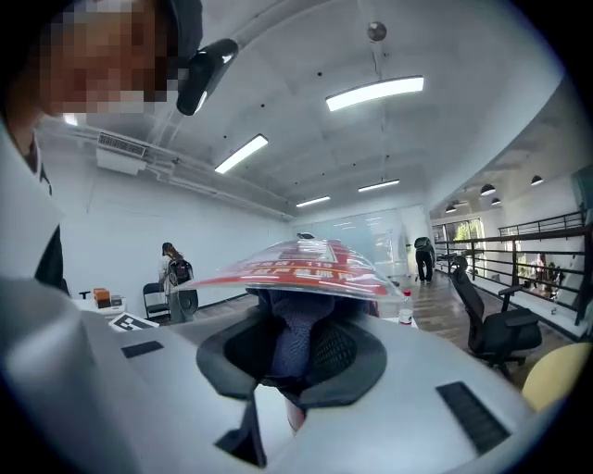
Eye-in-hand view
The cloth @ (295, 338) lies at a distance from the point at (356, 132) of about 3.82 m.
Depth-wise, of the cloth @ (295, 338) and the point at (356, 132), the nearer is the cloth @ (295, 338).
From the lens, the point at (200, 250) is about 3.01 m away.
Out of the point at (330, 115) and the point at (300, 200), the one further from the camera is the point at (300, 200).
